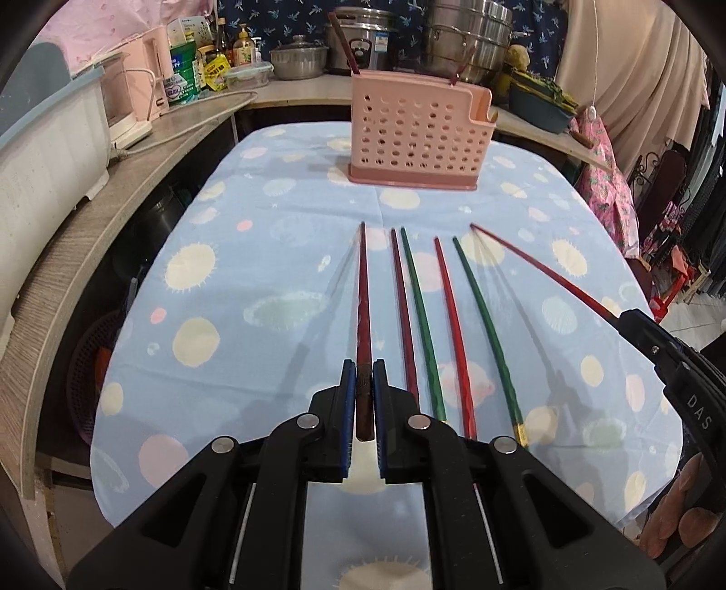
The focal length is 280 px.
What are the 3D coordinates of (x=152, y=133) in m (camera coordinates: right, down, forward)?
(-0.421, -0.319, 0.364)

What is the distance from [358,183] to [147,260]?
453 millimetres

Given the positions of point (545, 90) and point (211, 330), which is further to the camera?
point (545, 90)

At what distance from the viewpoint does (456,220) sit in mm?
315

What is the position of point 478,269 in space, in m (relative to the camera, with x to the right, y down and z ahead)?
(0.118, -0.026, 0.271)

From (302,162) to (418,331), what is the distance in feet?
1.017

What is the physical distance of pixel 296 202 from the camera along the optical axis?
0.319 metres

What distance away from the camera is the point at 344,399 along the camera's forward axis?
0.086 metres

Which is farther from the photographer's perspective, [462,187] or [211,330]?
[462,187]

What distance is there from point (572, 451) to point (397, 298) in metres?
0.215

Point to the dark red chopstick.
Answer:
[363,308]

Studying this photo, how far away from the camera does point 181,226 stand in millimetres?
292

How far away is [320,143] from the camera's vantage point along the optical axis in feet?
1.411

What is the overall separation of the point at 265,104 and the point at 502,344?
673 millimetres

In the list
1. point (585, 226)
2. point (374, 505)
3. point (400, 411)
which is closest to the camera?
point (400, 411)

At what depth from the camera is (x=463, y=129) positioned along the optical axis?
0.288 meters

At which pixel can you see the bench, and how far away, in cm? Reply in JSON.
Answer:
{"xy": [226, 282], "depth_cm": 24.5}

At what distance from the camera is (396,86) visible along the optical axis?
24.4cm

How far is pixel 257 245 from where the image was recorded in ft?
0.899
